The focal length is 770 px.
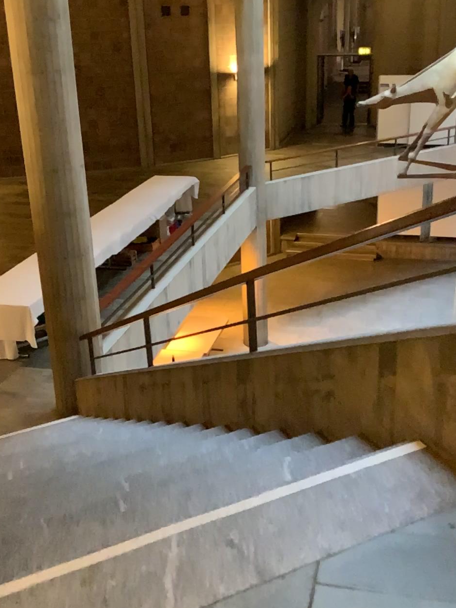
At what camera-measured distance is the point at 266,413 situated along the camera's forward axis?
3798 mm

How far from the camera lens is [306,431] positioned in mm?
3472

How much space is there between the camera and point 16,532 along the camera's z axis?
9.41 ft

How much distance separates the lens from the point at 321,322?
136 inches

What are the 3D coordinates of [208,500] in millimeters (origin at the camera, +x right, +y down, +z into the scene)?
(-63, 655, 2580)

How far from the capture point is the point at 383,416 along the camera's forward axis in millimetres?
2917

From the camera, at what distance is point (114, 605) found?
6.70 ft

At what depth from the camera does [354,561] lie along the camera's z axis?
7.11 ft

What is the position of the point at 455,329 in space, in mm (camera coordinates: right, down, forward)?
(732, 83, 2442)

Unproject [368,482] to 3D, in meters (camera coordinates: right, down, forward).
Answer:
(0.46, 0.58, 2.50)

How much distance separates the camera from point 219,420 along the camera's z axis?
14.0ft

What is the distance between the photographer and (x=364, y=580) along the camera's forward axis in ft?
6.88

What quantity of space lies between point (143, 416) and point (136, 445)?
825mm
